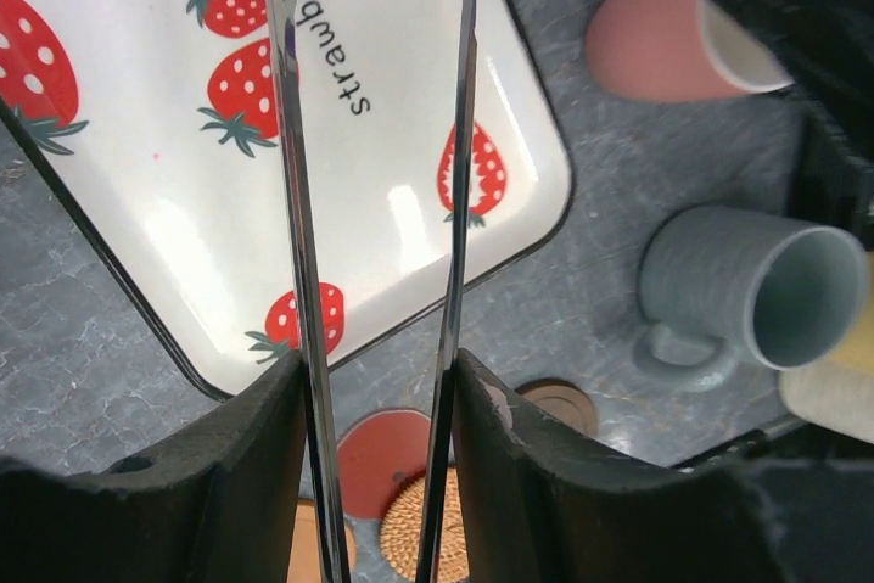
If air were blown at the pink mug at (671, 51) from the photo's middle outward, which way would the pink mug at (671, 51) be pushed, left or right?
right

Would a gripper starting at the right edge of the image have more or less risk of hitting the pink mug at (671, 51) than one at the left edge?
more

